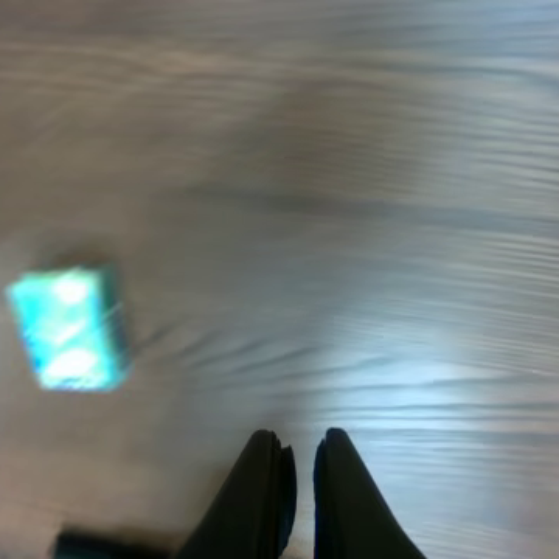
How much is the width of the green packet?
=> Approximately 60 mm.
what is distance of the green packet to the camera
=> About 303 mm from the camera.
